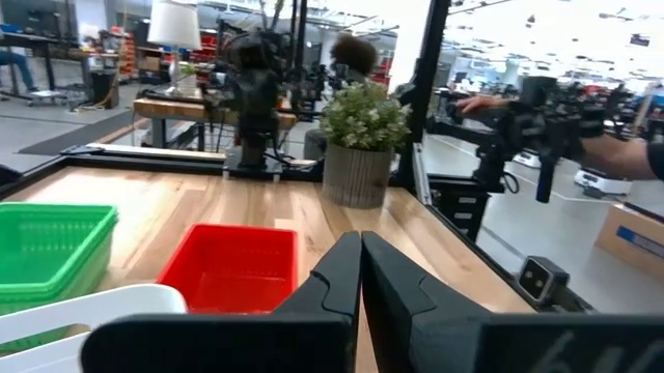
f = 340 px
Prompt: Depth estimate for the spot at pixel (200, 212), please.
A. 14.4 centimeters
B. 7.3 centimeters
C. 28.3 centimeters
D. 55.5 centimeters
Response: D

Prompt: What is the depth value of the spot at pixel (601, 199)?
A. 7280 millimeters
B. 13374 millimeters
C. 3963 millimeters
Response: C

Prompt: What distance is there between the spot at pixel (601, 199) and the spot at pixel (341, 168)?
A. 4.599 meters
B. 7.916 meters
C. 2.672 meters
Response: A

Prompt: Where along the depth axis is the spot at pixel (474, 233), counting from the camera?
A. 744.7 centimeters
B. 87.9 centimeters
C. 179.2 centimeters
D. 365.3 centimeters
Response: B

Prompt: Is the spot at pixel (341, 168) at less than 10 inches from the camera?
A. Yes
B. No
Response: B

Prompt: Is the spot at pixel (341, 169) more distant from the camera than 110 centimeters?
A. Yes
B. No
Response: B

